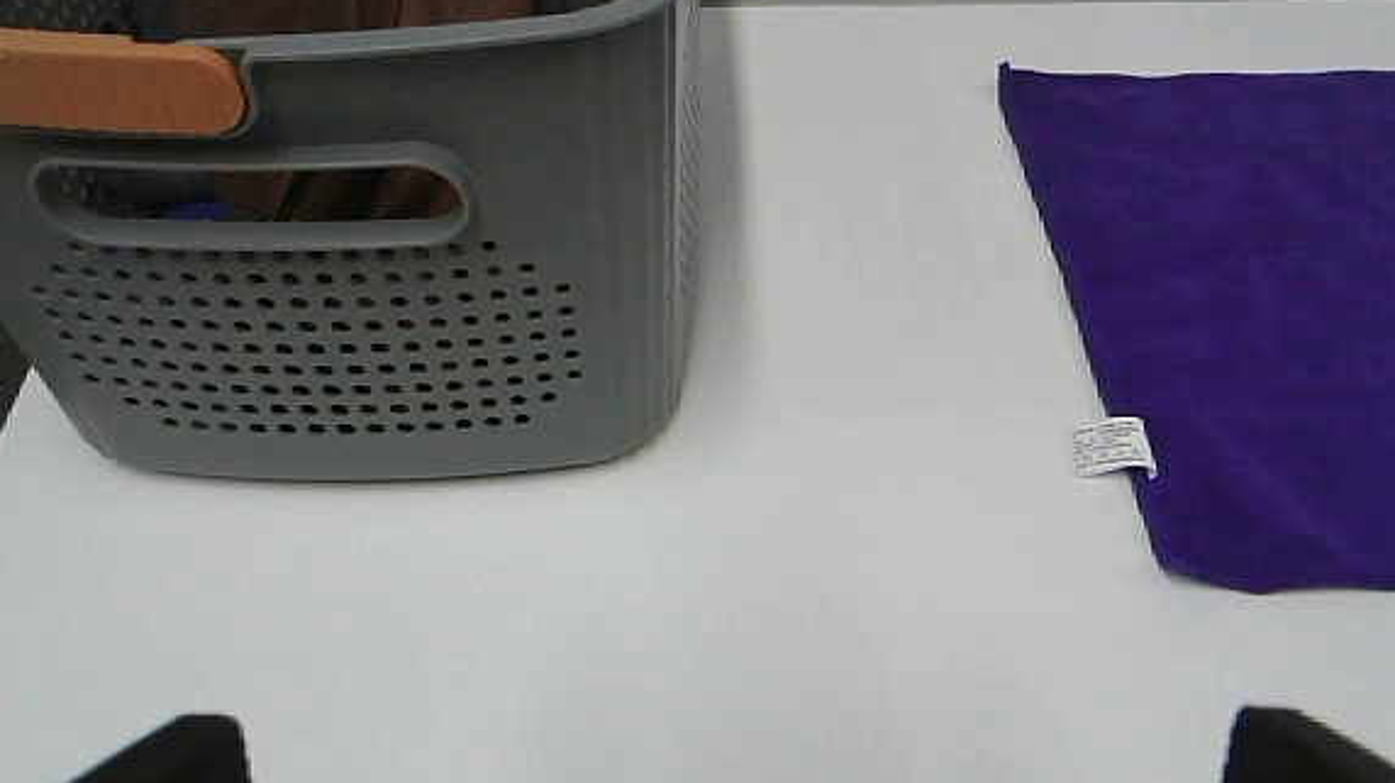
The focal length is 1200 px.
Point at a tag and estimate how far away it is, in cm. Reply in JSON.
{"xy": [1110, 450], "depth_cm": 46.8}
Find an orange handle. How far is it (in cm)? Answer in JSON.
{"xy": [96, 76], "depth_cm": 29.8}
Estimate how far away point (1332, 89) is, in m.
0.631
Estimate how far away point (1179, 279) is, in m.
0.535
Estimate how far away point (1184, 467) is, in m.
0.465
